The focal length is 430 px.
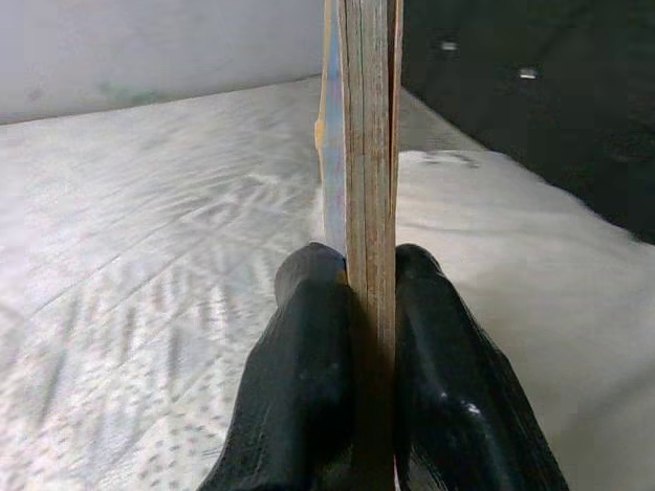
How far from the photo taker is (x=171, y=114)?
4.025 ft

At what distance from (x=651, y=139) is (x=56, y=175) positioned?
45.39 inches

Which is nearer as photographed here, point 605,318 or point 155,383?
point 605,318

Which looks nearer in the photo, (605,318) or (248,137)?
(605,318)

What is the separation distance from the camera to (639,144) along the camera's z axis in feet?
1.976

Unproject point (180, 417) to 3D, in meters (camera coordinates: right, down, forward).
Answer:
(-0.171, 0.200, 0.492)

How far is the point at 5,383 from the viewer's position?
546mm

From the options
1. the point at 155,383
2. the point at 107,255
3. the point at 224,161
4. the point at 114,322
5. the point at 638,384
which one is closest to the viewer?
the point at 638,384

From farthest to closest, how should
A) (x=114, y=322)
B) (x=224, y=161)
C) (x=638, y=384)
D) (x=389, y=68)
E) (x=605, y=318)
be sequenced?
1. (x=224, y=161)
2. (x=114, y=322)
3. (x=605, y=318)
4. (x=638, y=384)
5. (x=389, y=68)

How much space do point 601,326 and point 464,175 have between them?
10.85 inches

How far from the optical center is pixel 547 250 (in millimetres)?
420

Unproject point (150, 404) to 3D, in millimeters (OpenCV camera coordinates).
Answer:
(-213, 191, 508)

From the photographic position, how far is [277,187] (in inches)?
34.48

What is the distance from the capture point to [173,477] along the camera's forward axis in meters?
0.440

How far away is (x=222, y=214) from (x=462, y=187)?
18.29 inches

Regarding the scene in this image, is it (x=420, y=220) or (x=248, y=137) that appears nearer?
(x=420, y=220)

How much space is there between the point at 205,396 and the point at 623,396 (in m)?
0.422

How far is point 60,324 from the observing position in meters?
0.618

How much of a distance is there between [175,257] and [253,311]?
7.88 inches

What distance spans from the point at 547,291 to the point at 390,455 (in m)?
0.363

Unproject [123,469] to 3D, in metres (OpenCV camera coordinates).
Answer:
(-0.218, 0.239, 0.450)

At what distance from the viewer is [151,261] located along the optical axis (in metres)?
0.716

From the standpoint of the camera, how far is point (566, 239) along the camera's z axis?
0.431 meters
